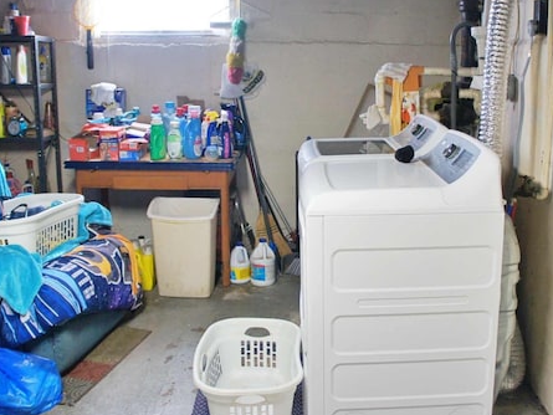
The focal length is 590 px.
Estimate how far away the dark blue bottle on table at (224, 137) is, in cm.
377.0
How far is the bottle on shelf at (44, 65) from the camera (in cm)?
409.0
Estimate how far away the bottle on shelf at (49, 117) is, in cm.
414.8
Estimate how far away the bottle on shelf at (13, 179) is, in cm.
417.6
